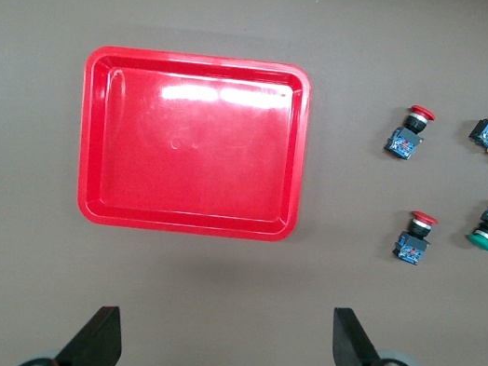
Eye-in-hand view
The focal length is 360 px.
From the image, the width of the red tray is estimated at 33 cm.
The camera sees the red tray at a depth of 56 cm.
